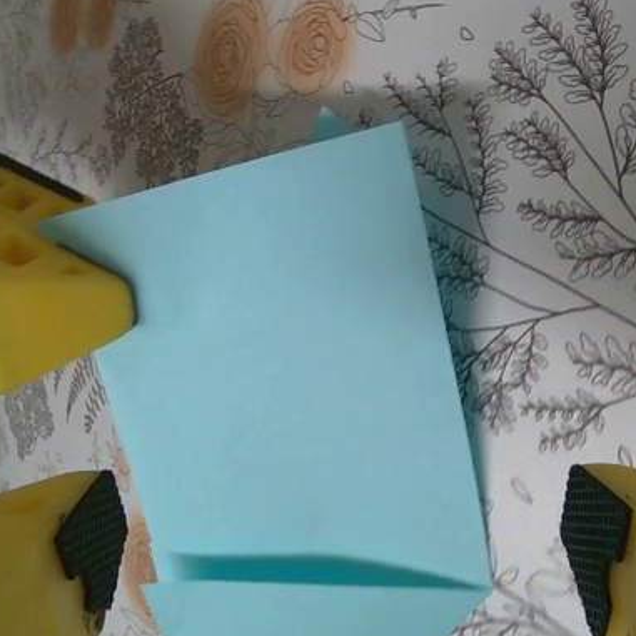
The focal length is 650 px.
- How far left/right must the TCP travel to sit in line with the creased cyan-blue paper plane at (x=282, y=388) in cm?
- Left: 1.4 centimeters.
- What distance along the pointing axis separates the jaws from the creased cyan-blue paper plane at (x=282, y=388) in cm?
- About 5.7 centimeters.
